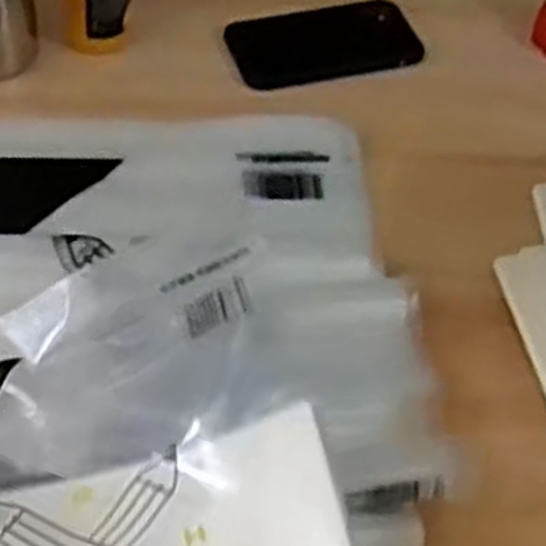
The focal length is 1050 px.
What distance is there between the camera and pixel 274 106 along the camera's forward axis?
2.621 feet

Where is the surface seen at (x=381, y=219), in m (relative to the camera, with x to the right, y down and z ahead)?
(0.075, -0.037, 0.751)

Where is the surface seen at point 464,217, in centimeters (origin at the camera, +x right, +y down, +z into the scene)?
(13.2, -3.8, 75.2)

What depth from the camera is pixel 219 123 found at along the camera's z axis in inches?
30.66

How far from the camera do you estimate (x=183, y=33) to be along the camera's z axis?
0.845 metres

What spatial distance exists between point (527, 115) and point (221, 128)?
0.229 meters

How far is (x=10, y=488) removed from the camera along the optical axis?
0.558 meters

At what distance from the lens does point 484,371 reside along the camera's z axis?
26.43 inches

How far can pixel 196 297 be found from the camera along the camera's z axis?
23.40 inches

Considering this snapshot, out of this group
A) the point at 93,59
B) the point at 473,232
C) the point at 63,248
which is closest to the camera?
the point at 63,248

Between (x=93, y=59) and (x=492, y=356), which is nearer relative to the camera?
(x=492, y=356)

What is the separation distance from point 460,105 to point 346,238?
17.8cm

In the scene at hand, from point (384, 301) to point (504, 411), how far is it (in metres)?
0.099

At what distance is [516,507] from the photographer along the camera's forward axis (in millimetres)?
612

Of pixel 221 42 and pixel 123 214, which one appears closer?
pixel 123 214

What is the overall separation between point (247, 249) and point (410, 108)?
267mm

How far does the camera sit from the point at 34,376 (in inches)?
23.54

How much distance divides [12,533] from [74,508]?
0.113 feet

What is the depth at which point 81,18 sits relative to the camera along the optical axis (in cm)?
79.5

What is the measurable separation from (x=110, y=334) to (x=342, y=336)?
0.146 metres

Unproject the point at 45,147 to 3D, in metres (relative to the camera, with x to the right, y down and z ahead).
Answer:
(-0.162, -0.090, 0.747)

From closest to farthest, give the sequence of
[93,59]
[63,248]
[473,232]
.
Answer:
1. [63,248]
2. [473,232]
3. [93,59]
